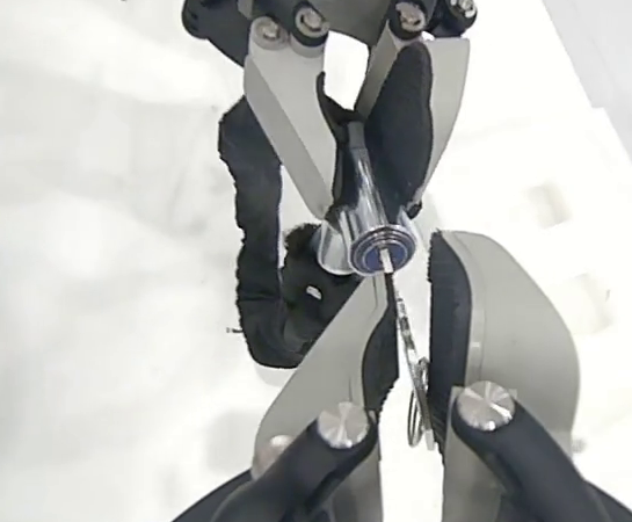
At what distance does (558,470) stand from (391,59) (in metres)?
0.13

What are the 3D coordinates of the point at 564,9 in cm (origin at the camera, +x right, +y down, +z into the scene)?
(60.0, -62.8, 129.3)

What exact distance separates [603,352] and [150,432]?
347mm

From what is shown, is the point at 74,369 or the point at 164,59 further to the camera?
the point at 164,59

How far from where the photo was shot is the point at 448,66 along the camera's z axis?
0.16 metres

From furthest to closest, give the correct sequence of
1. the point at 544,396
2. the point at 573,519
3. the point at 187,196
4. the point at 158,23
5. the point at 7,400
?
1. the point at 158,23
2. the point at 187,196
3. the point at 7,400
4. the point at 544,396
5. the point at 573,519

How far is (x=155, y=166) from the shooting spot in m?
0.46

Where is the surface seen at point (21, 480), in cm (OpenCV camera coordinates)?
(-18.7, 14.1, 38.9)

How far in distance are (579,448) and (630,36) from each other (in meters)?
1.31

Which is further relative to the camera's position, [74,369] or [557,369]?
[74,369]

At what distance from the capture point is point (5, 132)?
45.6 cm

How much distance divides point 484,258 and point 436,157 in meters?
0.06

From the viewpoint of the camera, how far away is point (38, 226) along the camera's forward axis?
438 mm

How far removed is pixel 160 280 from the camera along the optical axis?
0.43 m

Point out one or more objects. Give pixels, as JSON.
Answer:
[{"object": "small silver key", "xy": [402, 320]}]

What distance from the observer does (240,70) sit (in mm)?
492

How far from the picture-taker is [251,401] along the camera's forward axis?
41.6 cm

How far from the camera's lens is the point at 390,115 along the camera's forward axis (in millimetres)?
163
